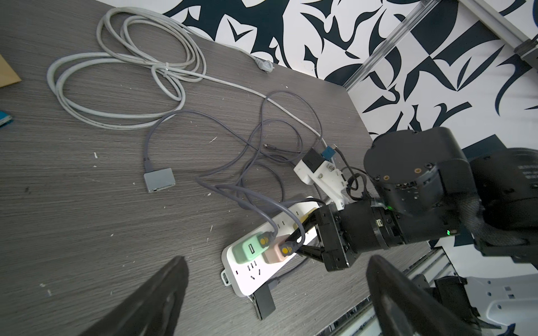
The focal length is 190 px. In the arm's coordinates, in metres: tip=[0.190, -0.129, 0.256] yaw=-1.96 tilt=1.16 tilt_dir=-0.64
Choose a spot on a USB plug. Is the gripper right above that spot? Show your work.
USB plug: at (286, 248)
Spot straight below the gripper: (191, 292)
Offset right in the image ≈ 0.109 m
Offset up in the image ≈ 0.049 m
Image right, in the arm's axes = (cos(yaw), sin(yaw)) = (cos(-1.96), sin(-1.96)) = (-0.379, -0.925)
Image up, in the arm's axes = (-sin(yaw), cos(yaw)) = (0.925, -0.379)
Move = offset right × image right + offset up × image up = 0.109 × (-0.379, -0.925) + 0.049 × (0.925, -0.379) = (0.004, -0.119) m
New position = tip + move = (0.190, -0.129) + (0.004, -0.119) = (0.194, -0.248) m
Length of the move = √(0.004² + (-0.119)²) = 0.119 m
Lined up (within 0.02 m)? 0.119 ≥ 0.02, so no
